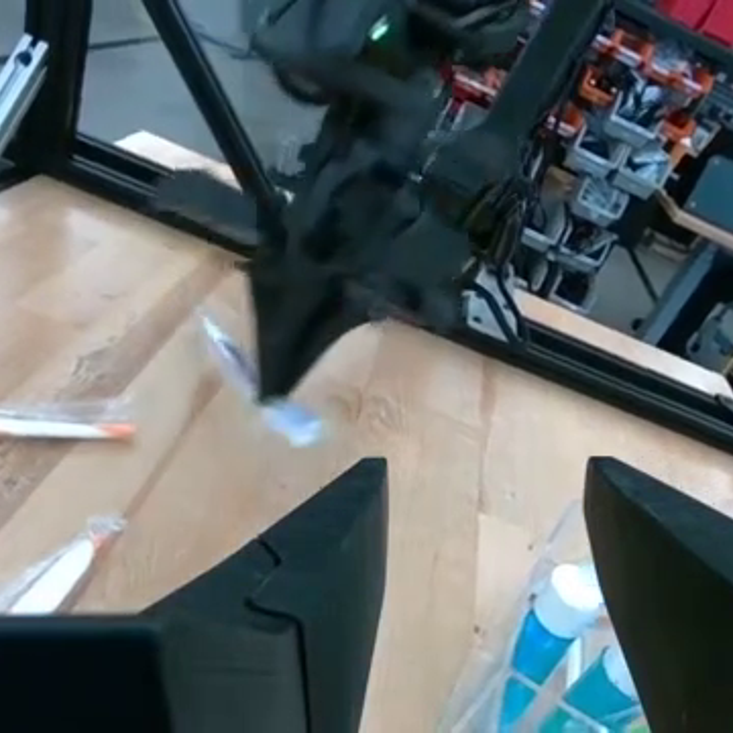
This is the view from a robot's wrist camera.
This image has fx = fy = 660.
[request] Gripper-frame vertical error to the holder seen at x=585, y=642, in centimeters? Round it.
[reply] 16 cm down
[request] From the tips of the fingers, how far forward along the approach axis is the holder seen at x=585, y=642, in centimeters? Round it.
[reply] about 13 cm
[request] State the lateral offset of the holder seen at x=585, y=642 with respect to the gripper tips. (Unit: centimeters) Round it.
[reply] 6 cm right
